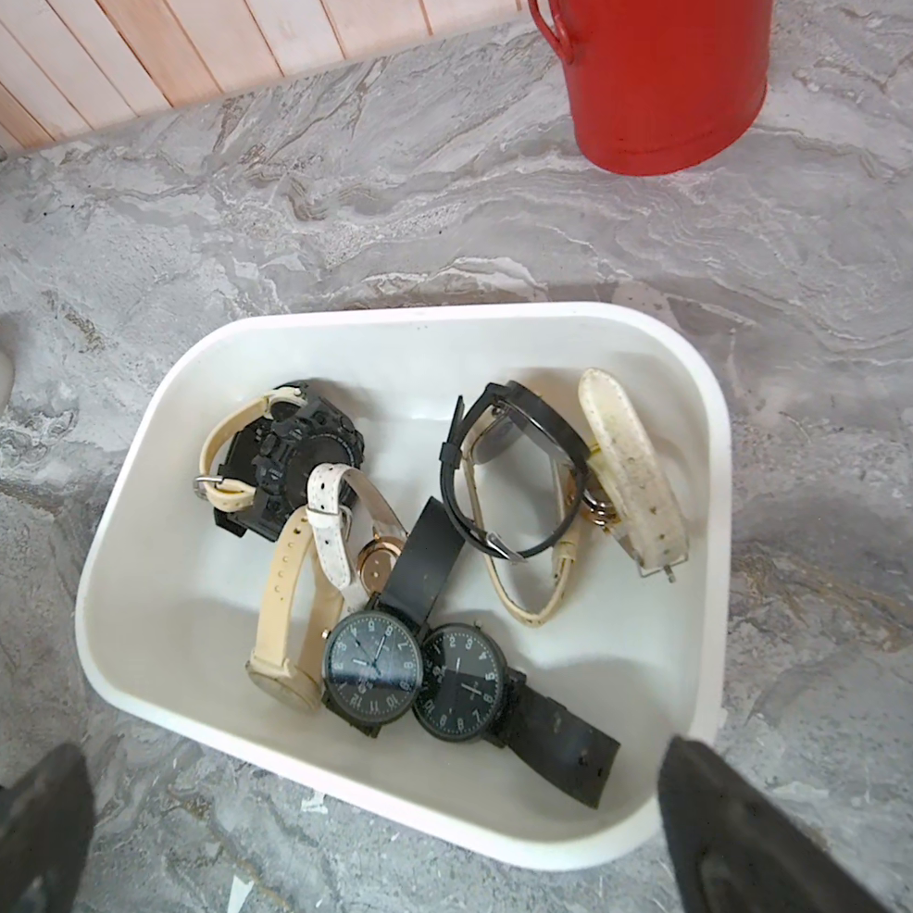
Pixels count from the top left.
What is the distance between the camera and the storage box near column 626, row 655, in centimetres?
About 23 centimeters
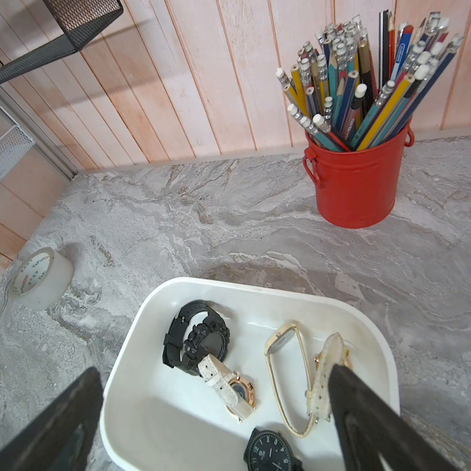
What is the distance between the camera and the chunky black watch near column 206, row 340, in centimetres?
About 28 centimeters
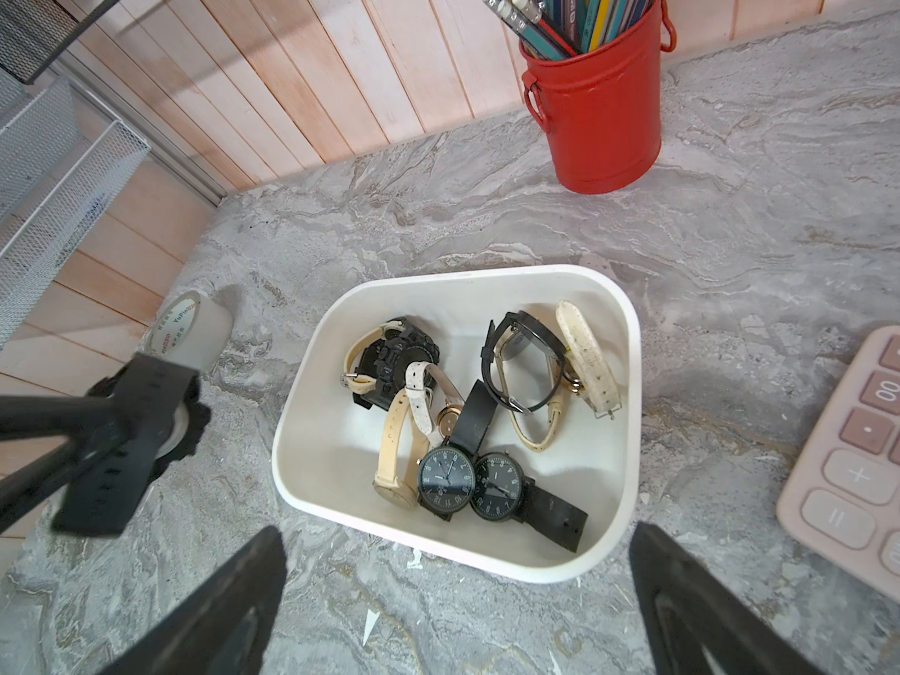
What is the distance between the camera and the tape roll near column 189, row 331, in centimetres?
About 47 centimeters
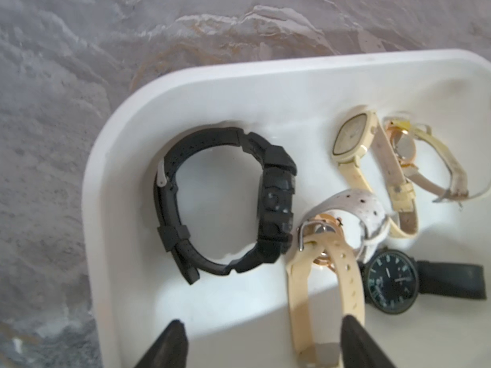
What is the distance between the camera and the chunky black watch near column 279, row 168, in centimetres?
About 13 centimeters
